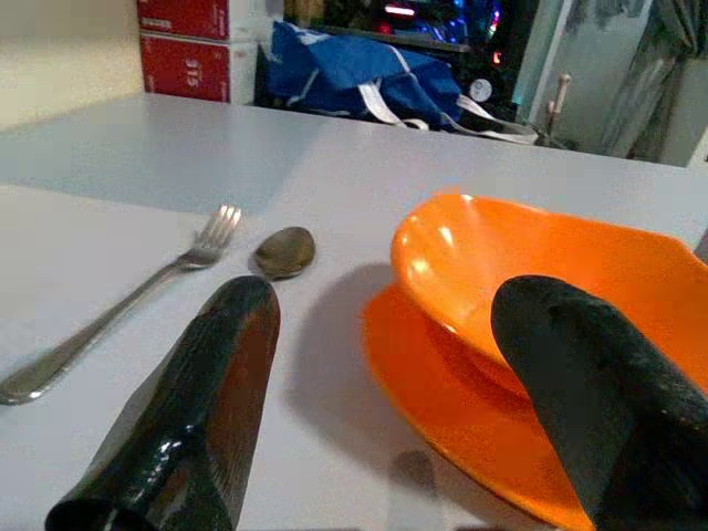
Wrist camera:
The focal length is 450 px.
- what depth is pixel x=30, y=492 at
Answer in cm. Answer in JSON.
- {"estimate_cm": 16.8}
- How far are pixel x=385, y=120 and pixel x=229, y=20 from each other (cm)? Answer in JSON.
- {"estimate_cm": 30.1}
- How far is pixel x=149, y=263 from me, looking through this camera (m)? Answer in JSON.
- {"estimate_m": 0.306}
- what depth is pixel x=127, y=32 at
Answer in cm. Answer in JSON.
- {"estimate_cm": 71.5}
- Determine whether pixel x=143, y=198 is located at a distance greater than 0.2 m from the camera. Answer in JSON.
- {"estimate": true}
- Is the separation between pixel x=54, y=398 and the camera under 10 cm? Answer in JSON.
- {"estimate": false}
